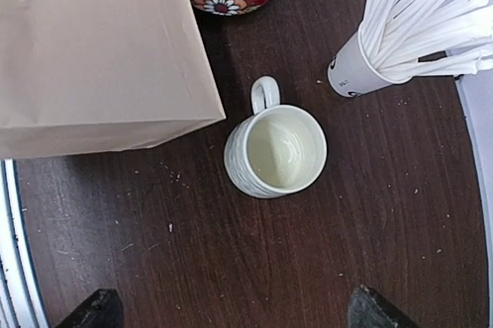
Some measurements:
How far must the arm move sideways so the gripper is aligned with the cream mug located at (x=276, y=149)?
right 0.056 m

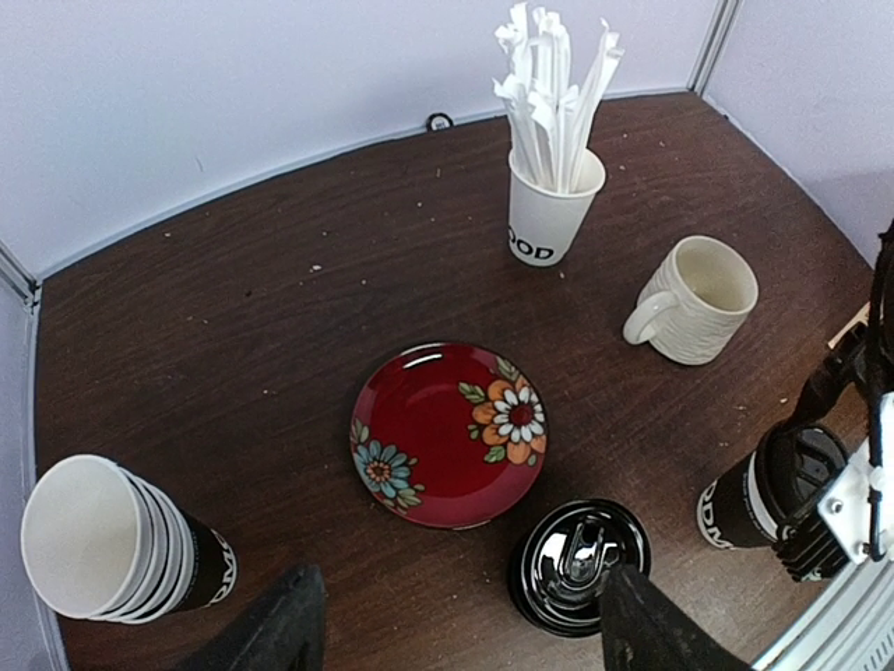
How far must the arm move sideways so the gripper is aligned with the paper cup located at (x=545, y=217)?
right 0.072 m

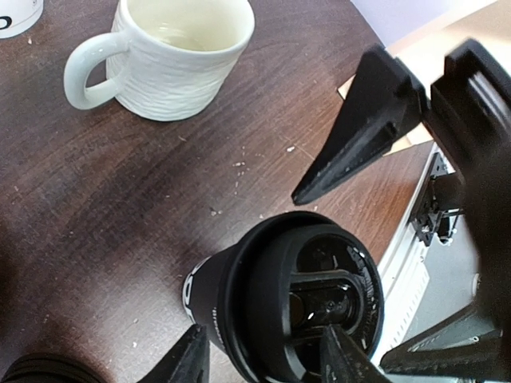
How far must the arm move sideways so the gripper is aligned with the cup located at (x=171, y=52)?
left 0.053 m

